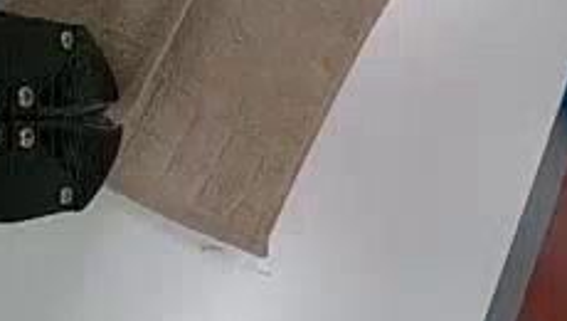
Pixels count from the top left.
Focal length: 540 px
camera range to the spot at (x=186, y=149) (mm): 321
depth of the spot at (x=467, y=62) (mm): 466
real distance the spot at (x=171, y=70) to the spot at (x=467, y=62) (mm): 279
farther one between the spot at (x=208, y=77) and the spot at (x=427, y=218): spot at (x=427, y=218)
the spot at (x=186, y=149) distance from the spot at (x=427, y=218) (mm): 240
the spot at (x=171, y=70) vs the spot at (x=55, y=6) nearer camera: spot at (x=55, y=6)
true distance the spot at (x=277, y=243) to the spot at (x=208, y=77) (mm): 130
